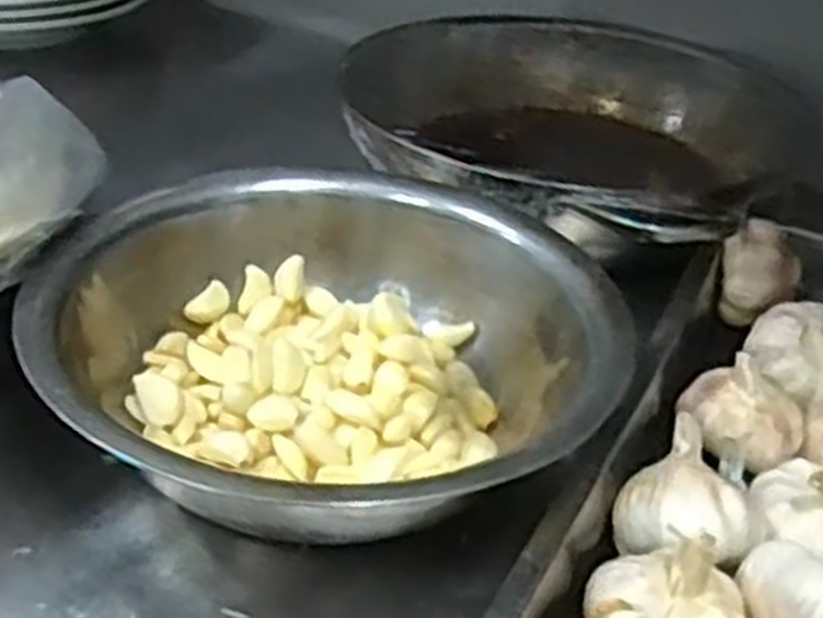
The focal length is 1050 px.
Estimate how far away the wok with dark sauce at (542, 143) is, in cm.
72.6
